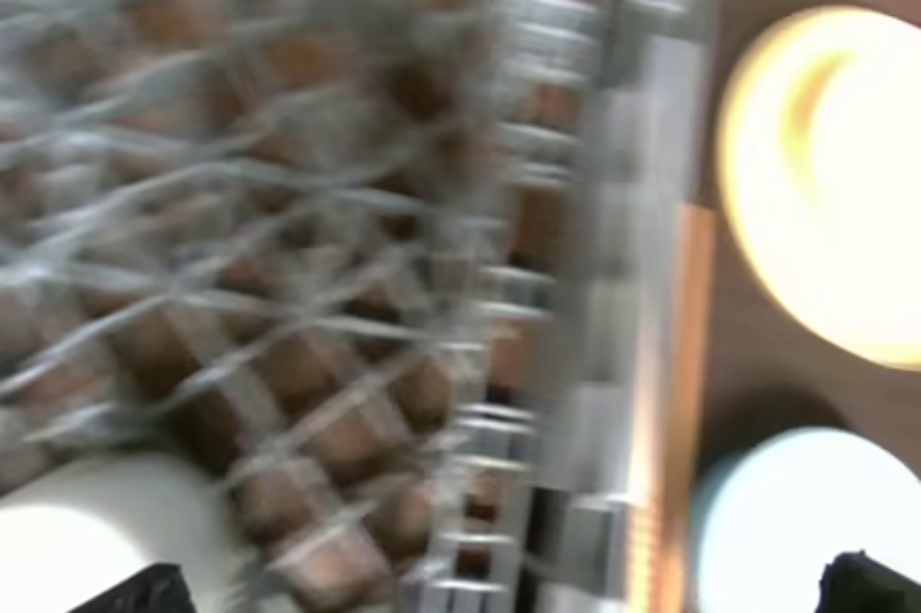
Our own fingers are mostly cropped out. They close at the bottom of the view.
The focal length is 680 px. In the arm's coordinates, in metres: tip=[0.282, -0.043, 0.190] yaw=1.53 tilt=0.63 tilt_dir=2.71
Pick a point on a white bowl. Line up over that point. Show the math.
White bowl: at (15, 585)
Where the gripper would land: (368, 490)
Offset right in the picture ≈ -0.092 m
Offset up in the picture ≈ -0.014 m
Picture right, in the arm's axes = (cos(yaw), sin(yaw)) = (cos(1.53), sin(1.53)) = (0.041, 0.999)
Picture up, in the arm's axes = (-sin(yaw), cos(yaw)) = (-0.999, 0.041)
Move = offset right · picture right + offset up · picture up = -0.092 · (0.041, 0.999) + (-0.014) · (-0.999, 0.041) = (0.010, -0.092) m
New position = tip + move = (0.282, -0.043) + (0.010, -0.092) = (0.292, -0.135) m
Length of the move = √(0.010² + (-0.092)²) = 0.093 m
Lined up before moving (within 0.02 m)? 0.093 ≥ 0.02, so no
